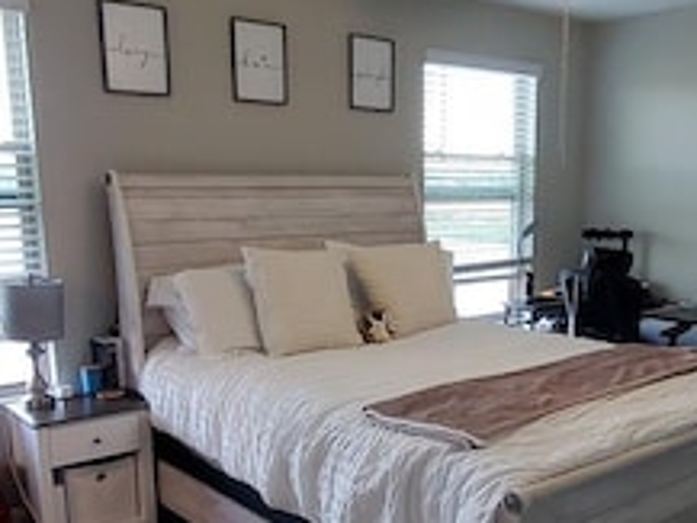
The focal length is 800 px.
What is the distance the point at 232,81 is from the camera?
3.84 metres

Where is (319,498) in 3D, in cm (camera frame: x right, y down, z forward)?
(-7, 70, 233)

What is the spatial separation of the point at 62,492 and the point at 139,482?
0.93 ft

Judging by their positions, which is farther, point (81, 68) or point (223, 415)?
point (81, 68)

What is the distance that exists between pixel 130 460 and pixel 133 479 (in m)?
0.08

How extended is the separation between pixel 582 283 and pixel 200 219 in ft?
7.29

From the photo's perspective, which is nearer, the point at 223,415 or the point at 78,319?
the point at 223,415

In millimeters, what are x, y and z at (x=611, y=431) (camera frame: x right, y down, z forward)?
(755, 484, 2156)

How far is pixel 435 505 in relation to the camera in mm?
1976

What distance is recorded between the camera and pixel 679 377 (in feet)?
8.96

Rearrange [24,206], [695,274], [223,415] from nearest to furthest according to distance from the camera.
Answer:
[223,415], [24,206], [695,274]

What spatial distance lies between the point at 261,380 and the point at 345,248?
110cm

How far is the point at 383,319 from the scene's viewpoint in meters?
3.64

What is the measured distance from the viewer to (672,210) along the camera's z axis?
471 centimetres

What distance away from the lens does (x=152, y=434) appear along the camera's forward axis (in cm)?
332

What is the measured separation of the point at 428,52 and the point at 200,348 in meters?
2.17

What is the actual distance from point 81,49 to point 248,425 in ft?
5.74

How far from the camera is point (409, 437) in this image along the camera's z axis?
85.9 inches

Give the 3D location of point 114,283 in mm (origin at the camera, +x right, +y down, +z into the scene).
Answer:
(-976, 111, 3621)

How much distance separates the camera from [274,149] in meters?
4.01

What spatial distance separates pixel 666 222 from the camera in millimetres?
4758

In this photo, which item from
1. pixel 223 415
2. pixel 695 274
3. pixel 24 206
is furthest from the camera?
pixel 695 274

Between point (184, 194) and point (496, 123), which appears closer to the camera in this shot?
point (184, 194)
